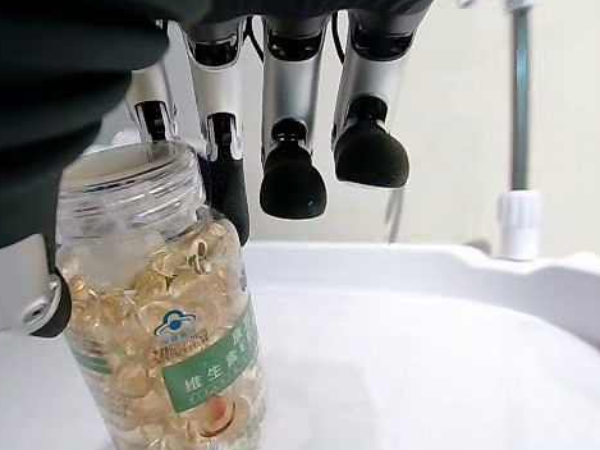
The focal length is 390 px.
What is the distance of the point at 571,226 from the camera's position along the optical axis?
588 mm

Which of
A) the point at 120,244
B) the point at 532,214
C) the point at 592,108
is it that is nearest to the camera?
the point at 120,244

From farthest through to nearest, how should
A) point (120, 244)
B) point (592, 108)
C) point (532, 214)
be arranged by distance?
point (592, 108), point (532, 214), point (120, 244)

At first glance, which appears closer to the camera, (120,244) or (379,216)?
(120,244)

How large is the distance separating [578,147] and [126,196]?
0.632 m

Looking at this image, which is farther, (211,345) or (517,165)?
(517,165)

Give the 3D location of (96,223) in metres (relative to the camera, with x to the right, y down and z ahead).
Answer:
(-0.051, 0.000, 0.093)

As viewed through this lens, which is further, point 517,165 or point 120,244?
point 517,165

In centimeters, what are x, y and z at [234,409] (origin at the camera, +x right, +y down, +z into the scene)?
(-2.1, 6.0, 12.4)

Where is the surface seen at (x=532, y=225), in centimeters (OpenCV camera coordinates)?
(22.3, 0.2, 40.5)

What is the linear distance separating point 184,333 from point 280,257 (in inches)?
15.64

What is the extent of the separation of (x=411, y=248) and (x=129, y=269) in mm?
390

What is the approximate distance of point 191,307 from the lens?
10.2 centimetres

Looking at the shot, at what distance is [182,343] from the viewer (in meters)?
0.104

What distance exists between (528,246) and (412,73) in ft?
0.995

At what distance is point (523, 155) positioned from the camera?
16.17 inches

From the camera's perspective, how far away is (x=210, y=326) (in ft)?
0.350

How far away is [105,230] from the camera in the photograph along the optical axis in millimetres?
94

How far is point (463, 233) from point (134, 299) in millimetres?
610

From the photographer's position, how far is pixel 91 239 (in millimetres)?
94

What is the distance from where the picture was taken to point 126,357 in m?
0.102

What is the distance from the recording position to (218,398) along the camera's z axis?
115 mm

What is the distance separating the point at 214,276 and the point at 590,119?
620 millimetres
